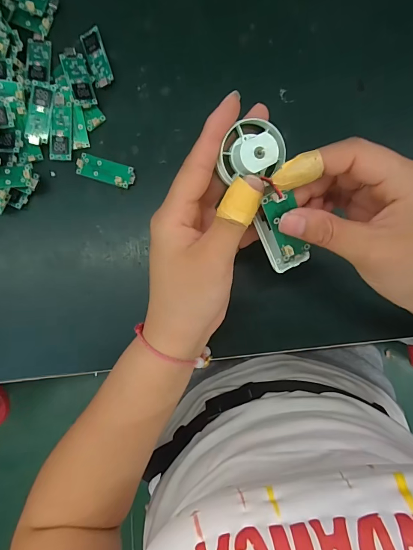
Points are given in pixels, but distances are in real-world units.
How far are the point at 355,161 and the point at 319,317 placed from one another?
0.511ft

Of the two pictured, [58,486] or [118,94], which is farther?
[118,94]

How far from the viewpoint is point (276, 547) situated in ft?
0.497

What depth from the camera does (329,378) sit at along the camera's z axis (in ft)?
1.233

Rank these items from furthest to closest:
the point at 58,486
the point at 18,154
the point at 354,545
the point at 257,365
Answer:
the point at 257,365, the point at 18,154, the point at 58,486, the point at 354,545

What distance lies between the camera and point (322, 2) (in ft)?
0.977

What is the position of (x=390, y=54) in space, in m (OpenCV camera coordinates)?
(0.162, -0.195, 0.297)

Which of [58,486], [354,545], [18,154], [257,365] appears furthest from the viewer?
[257,365]

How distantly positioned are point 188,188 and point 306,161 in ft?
0.211

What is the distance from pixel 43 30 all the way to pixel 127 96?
93 millimetres

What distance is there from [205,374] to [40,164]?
29.2 centimetres

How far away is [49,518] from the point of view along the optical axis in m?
0.249

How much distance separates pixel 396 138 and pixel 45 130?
30.3 cm

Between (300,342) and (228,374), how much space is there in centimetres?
12.7

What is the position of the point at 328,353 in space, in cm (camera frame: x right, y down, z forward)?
(15.4, 9.9, 42.5)

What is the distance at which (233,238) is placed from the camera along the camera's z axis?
0.191 metres

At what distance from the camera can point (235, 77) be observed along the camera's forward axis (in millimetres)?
296

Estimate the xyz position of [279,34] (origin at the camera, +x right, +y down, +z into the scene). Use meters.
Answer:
(0.064, -0.214, 0.299)

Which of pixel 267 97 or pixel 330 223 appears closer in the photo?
pixel 330 223

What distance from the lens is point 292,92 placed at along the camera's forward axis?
0.296m

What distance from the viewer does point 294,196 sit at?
0.190 m

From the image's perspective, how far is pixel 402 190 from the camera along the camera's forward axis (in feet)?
0.544

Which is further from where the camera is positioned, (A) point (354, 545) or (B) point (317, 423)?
(B) point (317, 423)
